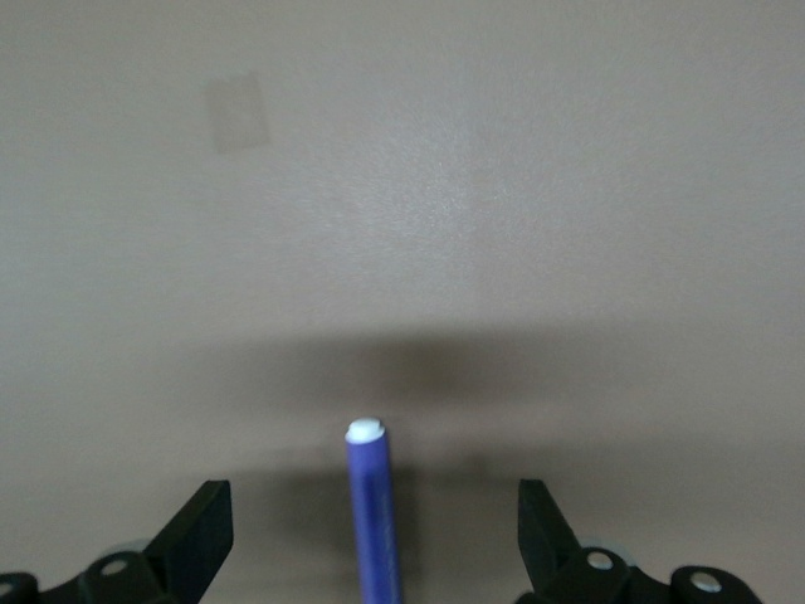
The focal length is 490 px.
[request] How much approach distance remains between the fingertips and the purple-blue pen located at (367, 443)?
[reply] 27 mm
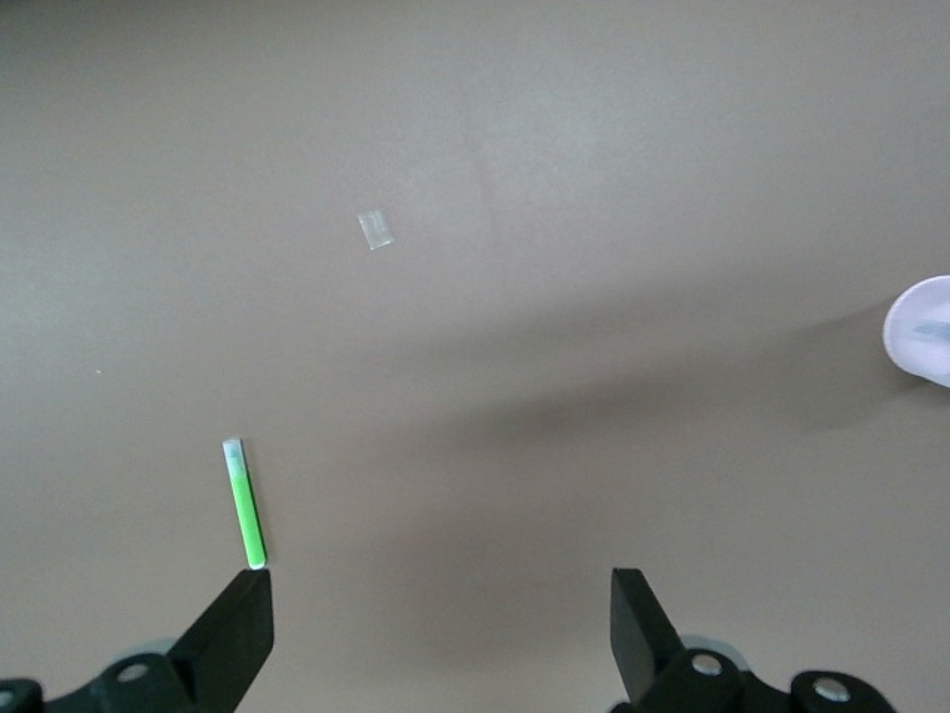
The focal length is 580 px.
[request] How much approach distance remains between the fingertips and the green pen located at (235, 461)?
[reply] 373 mm
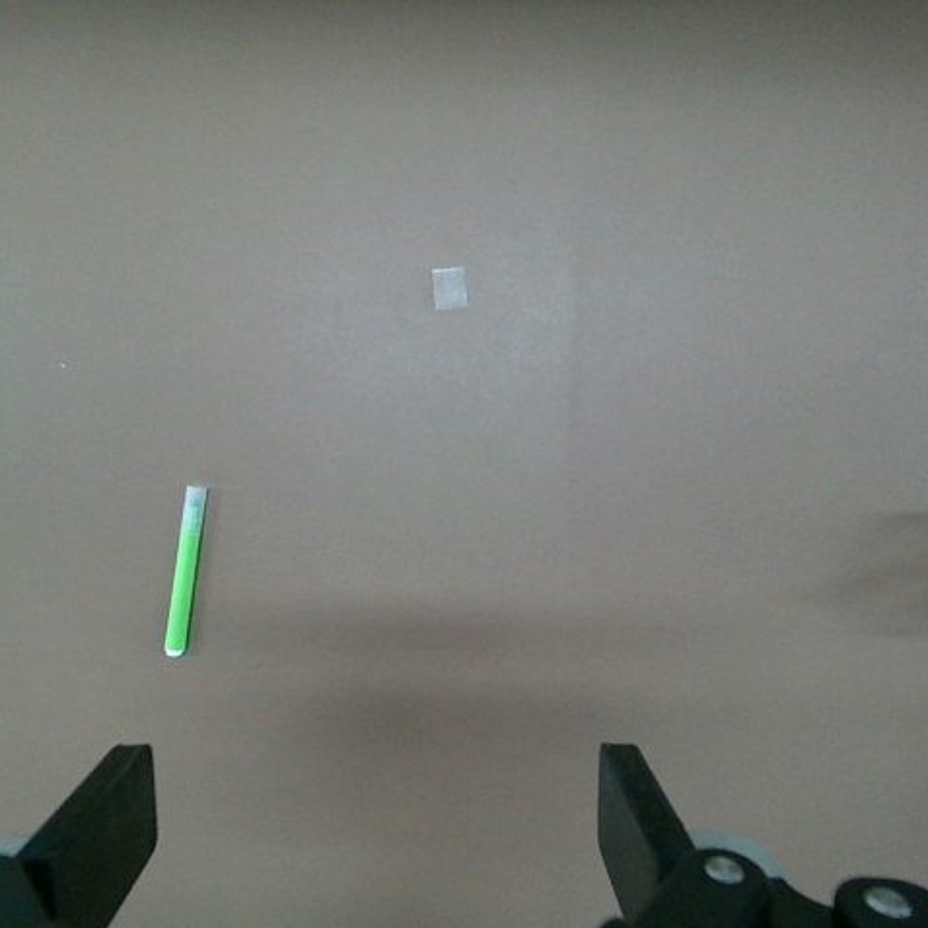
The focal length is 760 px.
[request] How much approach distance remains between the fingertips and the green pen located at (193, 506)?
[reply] 413 mm
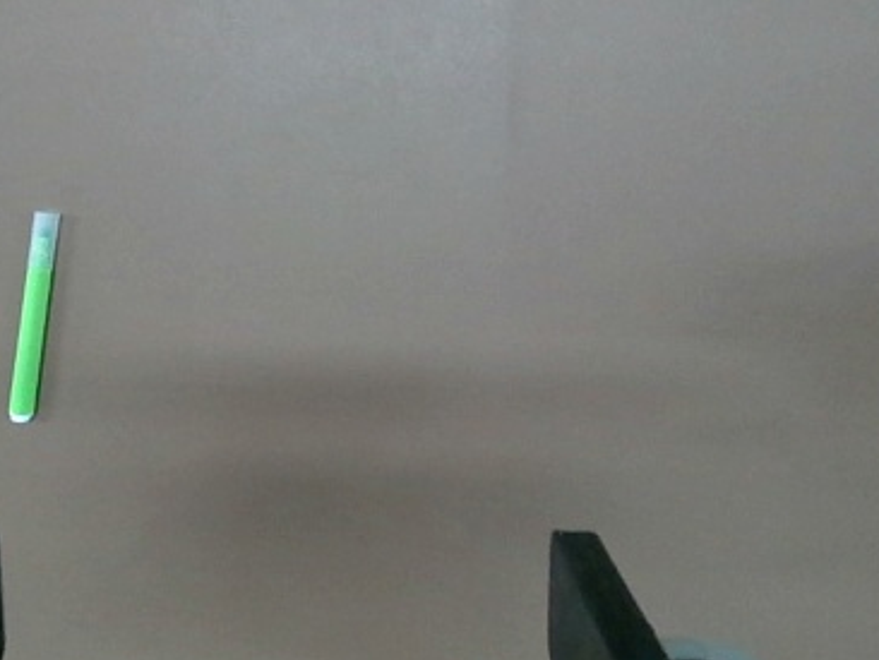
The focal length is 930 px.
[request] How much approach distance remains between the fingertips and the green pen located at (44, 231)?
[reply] 413 mm
